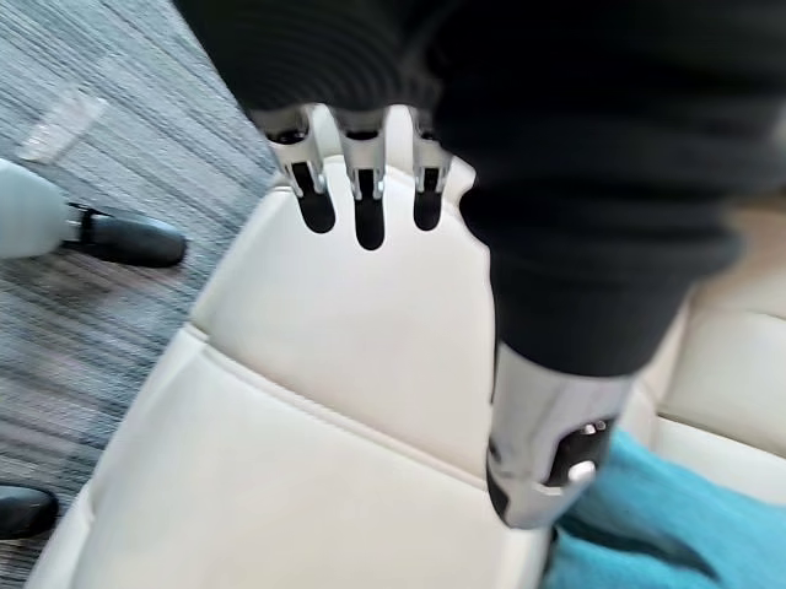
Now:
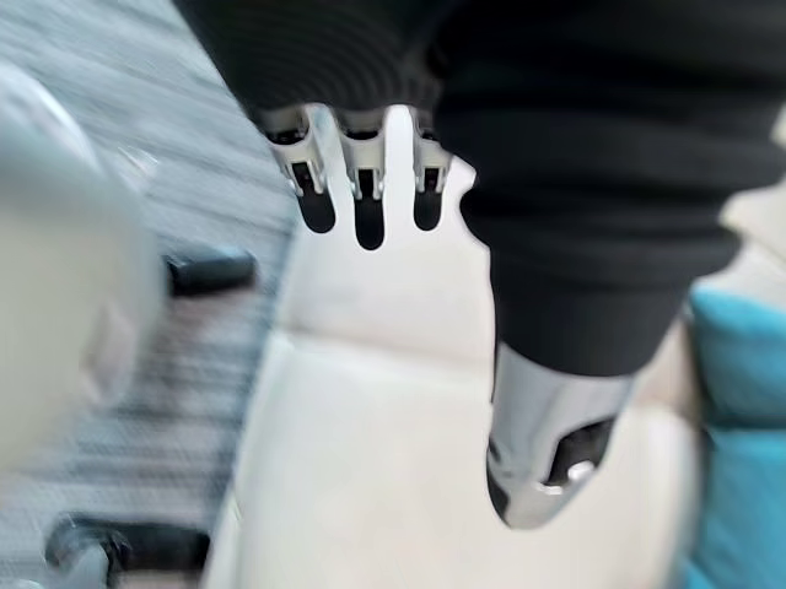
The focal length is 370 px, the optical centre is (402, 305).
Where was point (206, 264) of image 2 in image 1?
[127, 225]
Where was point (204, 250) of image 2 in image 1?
[132, 214]
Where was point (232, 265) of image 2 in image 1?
[159, 238]
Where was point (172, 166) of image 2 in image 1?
[123, 118]
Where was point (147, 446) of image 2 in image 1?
[1, 407]
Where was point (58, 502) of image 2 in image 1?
out of view
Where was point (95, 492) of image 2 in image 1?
out of view
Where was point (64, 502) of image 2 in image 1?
out of view
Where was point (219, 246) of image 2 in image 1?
[150, 214]
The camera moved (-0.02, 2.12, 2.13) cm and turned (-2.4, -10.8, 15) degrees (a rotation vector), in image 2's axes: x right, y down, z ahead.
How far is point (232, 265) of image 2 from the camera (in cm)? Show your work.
Same point in image 1: (159, 238)
Lens distortion: small
Without the rotation = (159, 238) rotated by (2.4, 10.8, -15) degrees = (238, 280)
Shift in y = 280 - 265 = 15 px
Pixels from centre = 280 - 305 = -25 px
Depth = (focal length * move down - pixels from centre * move ahead) / shift = (370 * 2.12 - (-25) * 2.13) / 15 = (784.4 - (-53.25)) / 15 = 837.65 / 15 = 55.8 cm
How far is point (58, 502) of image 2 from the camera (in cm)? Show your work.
Same point in image 1: out of view, so can't triangulate
Estimated depth: about 48.1 cm
